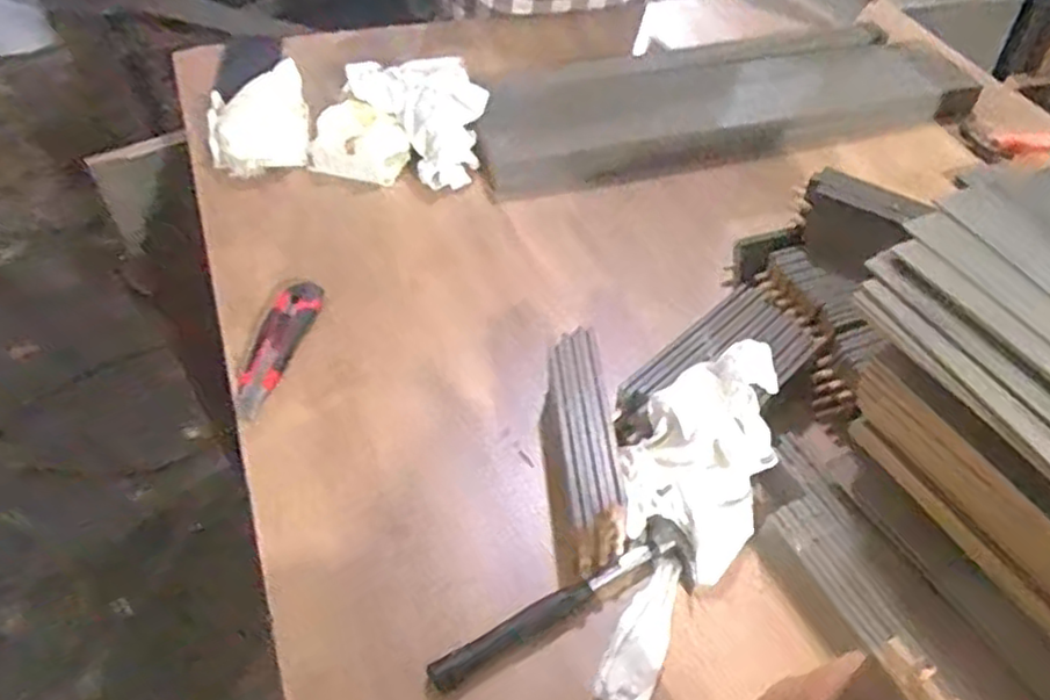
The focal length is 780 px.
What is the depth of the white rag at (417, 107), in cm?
100.1
